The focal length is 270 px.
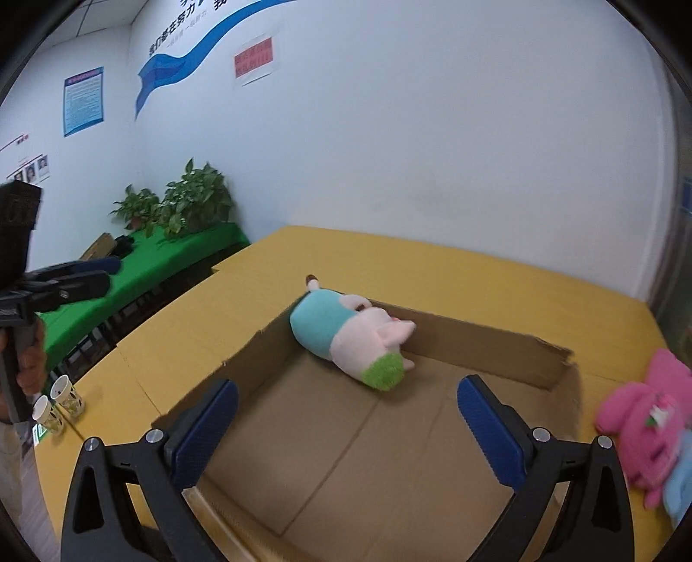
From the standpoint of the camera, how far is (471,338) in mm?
351

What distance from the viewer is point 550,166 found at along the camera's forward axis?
475mm

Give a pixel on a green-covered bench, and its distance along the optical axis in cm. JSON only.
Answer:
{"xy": [164, 264], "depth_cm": 94.1}

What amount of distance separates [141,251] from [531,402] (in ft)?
5.345

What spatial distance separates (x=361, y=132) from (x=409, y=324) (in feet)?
2.158

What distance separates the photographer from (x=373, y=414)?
1.075 ft

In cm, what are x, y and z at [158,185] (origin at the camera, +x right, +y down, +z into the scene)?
(-137.0, -83.0, 146.7)

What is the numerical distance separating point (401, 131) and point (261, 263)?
1.845ft

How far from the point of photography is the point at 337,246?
2.635ft

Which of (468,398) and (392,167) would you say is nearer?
(468,398)

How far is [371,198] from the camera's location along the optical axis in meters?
0.808

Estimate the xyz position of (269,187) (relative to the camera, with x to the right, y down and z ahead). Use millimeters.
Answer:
(-312, -453, 990)

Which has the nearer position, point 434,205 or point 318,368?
point 318,368

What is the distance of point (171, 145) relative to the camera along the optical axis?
117.4 cm

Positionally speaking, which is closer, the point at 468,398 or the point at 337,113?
the point at 468,398

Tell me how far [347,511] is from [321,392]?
0.578 ft

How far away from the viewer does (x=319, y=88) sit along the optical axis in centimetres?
66.4

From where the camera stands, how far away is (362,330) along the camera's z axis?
1.117ft
